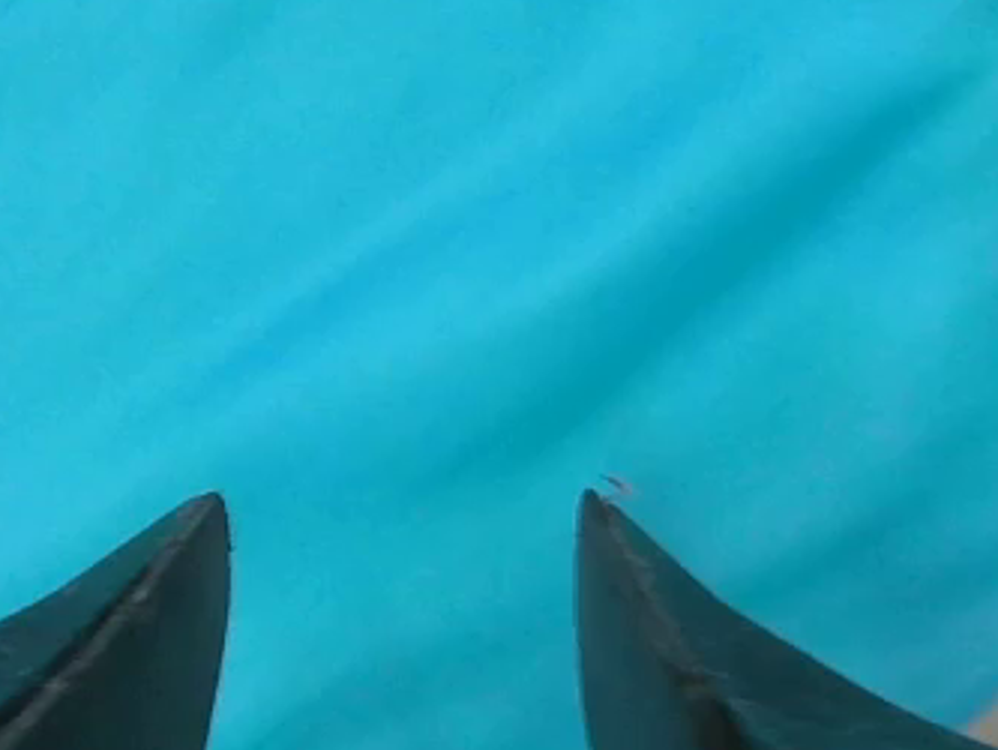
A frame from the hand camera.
(1) Does the teal cloth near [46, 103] lie on the left-hand or right-hand side of the gripper?
Solution: left
(2) Estimate the camera's range to the teal cloth. In inches, please. A rough figure will do. Digits only.
Solution: 11
